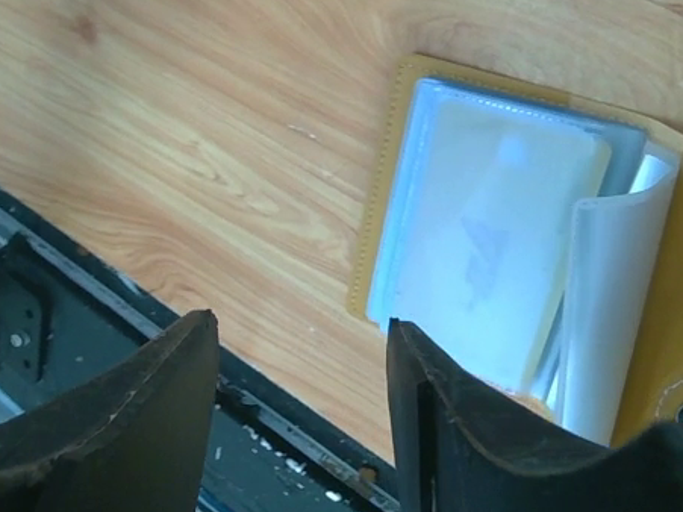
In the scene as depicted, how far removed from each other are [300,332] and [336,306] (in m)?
0.03

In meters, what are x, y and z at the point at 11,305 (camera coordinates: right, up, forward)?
(-0.205, -0.030, 0.397)

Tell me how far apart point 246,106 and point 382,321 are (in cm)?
10.4

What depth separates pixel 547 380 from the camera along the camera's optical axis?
8.56 inches

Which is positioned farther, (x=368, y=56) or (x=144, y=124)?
(x=144, y=124)

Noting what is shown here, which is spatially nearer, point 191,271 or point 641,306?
point 641,306

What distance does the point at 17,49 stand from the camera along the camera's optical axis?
337mm

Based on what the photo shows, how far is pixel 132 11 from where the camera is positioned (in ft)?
0.93

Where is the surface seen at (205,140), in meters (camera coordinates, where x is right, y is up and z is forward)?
(-0.060, 0.051, 0.284)

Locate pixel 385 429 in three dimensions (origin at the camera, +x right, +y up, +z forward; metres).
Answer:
(0.018, -0.074, 0.277)

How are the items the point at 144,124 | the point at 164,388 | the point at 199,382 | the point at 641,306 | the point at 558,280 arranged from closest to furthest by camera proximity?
the point at 164,388 < the point at 199,382 < the point at 641,306 < the point at 558,280 < the point at 144,124

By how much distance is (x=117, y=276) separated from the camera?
349mm

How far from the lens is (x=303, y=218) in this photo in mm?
268

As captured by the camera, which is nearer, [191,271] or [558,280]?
[558,280]

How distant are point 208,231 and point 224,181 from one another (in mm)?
28

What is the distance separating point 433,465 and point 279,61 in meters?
0.20

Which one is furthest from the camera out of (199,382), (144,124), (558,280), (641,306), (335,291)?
(144,124)

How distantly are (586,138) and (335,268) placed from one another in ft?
0.37

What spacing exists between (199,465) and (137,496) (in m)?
0.04

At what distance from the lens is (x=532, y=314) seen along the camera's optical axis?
213mm

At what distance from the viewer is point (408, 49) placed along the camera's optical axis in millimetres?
223

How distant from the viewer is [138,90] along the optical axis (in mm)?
297

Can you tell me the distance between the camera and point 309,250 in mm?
271
